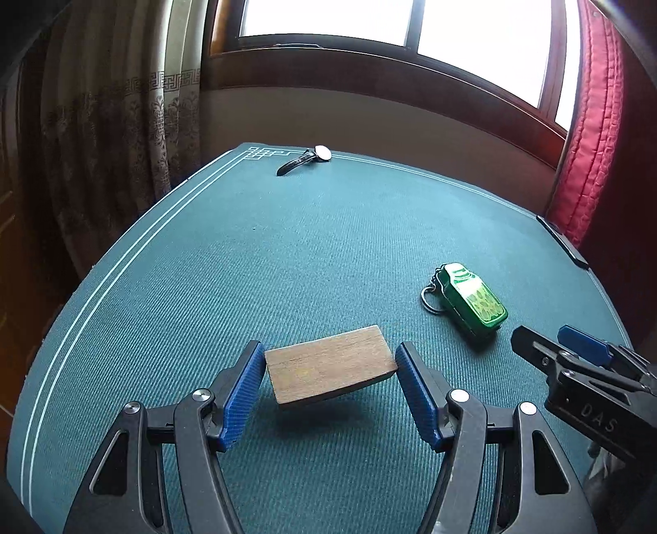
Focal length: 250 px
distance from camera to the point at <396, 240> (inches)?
9.5
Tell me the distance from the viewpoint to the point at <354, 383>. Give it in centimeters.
10.4
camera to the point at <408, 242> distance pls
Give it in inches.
9.5
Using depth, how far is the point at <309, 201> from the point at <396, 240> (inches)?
4.3
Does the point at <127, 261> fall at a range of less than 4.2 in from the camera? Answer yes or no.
No
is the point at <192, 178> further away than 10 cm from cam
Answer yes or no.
Yes
